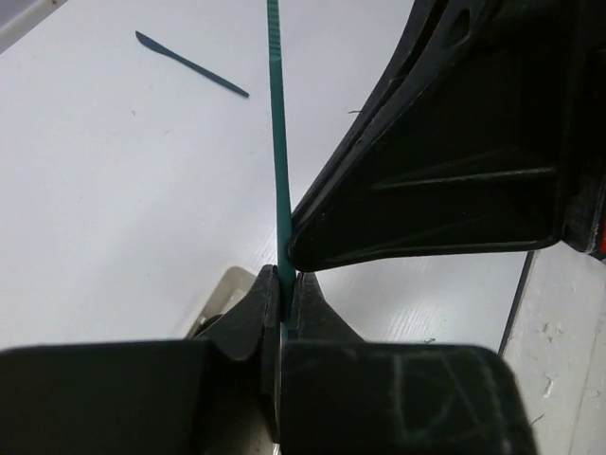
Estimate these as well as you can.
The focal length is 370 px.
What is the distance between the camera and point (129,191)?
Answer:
roughly 41.4 cm
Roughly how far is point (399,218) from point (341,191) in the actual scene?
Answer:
roughly 2.1 cm
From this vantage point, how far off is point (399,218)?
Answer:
roughly 11.6 cm
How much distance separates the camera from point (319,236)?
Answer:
roughly 11.8 cm
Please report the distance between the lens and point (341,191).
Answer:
roughly 11.0 cm
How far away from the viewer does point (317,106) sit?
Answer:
roughly 48.6 cm
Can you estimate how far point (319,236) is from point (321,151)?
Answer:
roughly 35.8 cm
